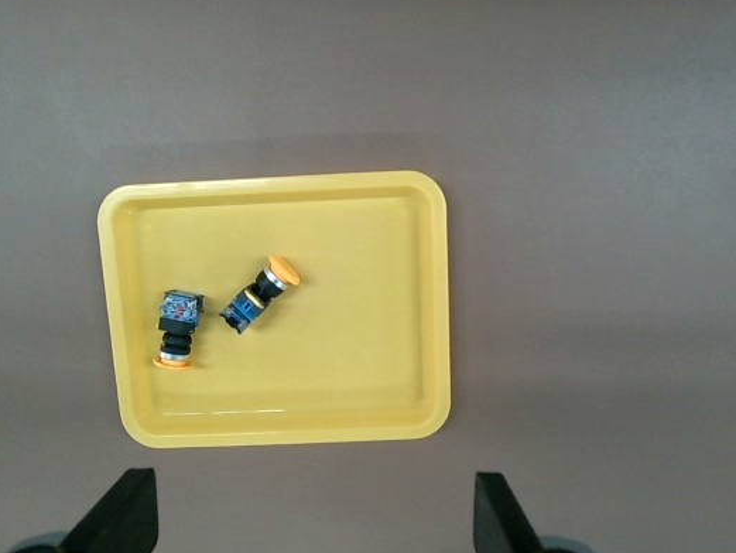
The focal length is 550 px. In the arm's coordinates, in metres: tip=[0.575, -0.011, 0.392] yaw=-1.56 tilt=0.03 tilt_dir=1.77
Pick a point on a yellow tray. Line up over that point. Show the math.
Yellow tray: at (369, 313)
Where the gripper would land: (354, 298)
Gap right in the image ~ 0.015 m
Gap up in the image ~ -0.015 m
Image right, in the arm's axes = (cos(yaw), sin(yaw)) = (cos(-1.56), sin(-1.56)) = (0.011, -1.000)
Image up, in the arm's axes = (-sin(yaw), cos(yaw)) = (1.000, 0.011)
Move = gap right * image right + gap up * image up = 0.015 * (0.011, -1.000) + (-0.015) * (1.000, 0.011) = (-0.015, -0.015) m
Target = tip + move = (0.575, -0.011) + (-0.015, -0.015) = (0.560, -0.026) m
Distance to move = sqrt((-0.015)**2 + (-0.015)**2) = 0.021 m
Lined up already (within 0.02 m)? 0.021 >= 0.02, so no
